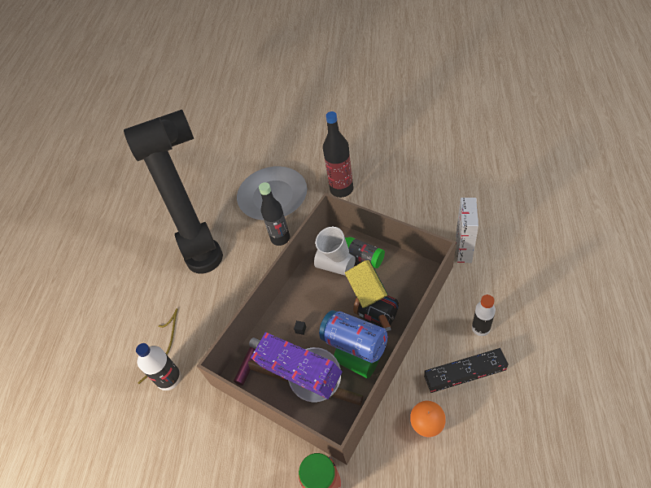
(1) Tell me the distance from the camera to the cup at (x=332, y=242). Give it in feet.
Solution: 4.8 feet
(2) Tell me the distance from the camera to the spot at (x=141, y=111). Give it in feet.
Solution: 6.8 feet
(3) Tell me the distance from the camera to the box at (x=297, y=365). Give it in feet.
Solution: 4.0 feet
